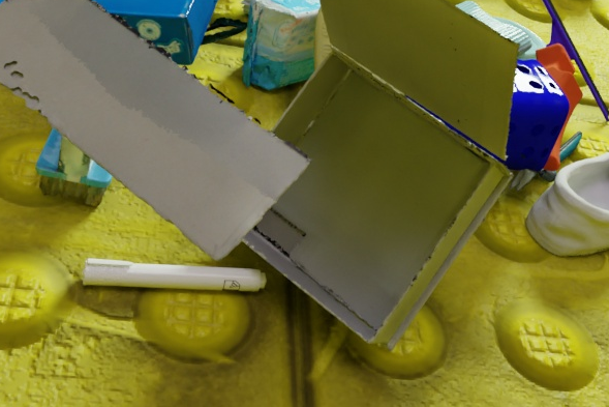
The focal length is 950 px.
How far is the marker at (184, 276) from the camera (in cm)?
69.6
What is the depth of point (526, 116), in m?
0.795
